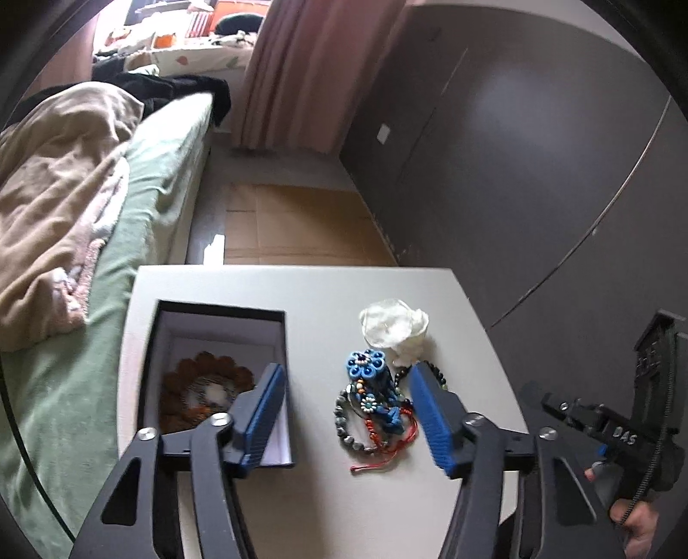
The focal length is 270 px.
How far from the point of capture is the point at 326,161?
4.933 feet

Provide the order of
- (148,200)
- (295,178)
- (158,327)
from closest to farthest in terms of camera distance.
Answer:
1. (158,327)
2. (148,200)
3. (295,178)

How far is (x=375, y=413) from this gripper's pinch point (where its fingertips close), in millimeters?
106

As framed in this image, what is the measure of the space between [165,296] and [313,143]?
1.495 m

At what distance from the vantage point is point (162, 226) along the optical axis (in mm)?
373

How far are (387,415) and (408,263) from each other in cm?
88.6

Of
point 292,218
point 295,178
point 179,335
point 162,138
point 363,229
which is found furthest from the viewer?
point 295,178

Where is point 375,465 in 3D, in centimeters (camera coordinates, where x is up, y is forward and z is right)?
(-14.6, 19.9, 2.6)

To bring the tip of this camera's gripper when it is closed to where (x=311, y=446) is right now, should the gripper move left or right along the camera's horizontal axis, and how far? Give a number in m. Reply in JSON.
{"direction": "left", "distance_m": 0.029}

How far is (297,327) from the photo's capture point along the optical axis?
0.261 metres

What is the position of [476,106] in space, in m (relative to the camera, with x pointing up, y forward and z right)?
(0.640, 0.629, 0.433)

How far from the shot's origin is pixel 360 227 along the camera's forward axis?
3.864 feet

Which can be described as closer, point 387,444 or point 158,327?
point 158,327

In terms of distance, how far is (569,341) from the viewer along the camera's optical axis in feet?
1.506

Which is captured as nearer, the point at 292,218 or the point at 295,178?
the point at 292,218

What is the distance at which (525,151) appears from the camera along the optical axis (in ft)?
1.703

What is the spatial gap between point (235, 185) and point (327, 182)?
0.501 metres

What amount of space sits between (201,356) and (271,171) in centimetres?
131.0

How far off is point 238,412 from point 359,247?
1045 millimetres

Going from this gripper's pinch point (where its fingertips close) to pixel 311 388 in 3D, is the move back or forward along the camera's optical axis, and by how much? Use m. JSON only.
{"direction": "forward", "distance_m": 0.098}

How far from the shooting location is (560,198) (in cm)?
45.6

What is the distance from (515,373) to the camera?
23.85 inches

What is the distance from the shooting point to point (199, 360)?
7.39 inches

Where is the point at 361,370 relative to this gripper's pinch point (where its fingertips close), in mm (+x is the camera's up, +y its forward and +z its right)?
(-31, 106, 15)

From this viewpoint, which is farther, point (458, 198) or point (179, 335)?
point (458, 198)

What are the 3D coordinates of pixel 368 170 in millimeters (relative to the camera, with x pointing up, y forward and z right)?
(674, 1270, 116)

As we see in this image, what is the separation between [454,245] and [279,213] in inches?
27.90
